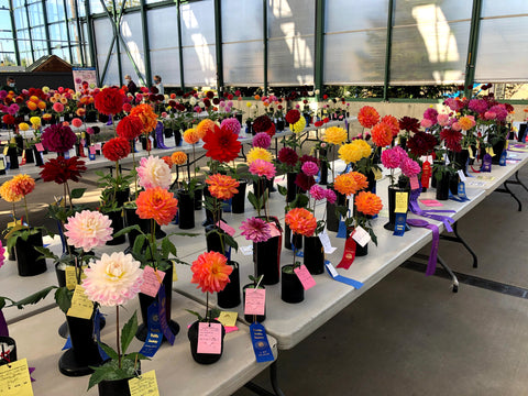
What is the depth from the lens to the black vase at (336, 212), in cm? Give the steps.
Edges: (333, 186), (329, 230)
Physical span across the line of sight ≈ 19.8 cm
Span in the image = √((333 - 329)² + (230 - 186)²) = 44 px
Focal length ≈ 420 px
Depth = focal length × physical span / span in the image = 420 × 19.8 / 44 = 189.0 cm
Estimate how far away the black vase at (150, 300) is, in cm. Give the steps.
Edges: (170, 261), (178, 333)
Physical span across the line of sight ≈ 19.6 cm
Span in the image = √((178 - 170)² + (333 - 261)²) = 72 px
Depth = focal length × physical span / span in the image = 420 × 19.6 / 72 = 114.3 cm
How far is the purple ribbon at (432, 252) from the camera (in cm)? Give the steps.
Edges: (412, 218), (433, 274)
Physical span across the line of sight ≈ 28.0 cm
Span in the image = √((433 - 412)² + (274 - 218)²) = 60 px
Depth = focal length × physical span / span in the image = 420 × 28.0 / 60 = 196.0 cm
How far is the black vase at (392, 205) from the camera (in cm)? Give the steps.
Edges: (393, 185), (393, 231)
Physical span across the line of sight ≈ 21.0 cm
Span in the image = 231 - 185 = 46 px
Depth = focal length × physical span / span in the image = 420 × 21.0 / 46 = 191.7 cm
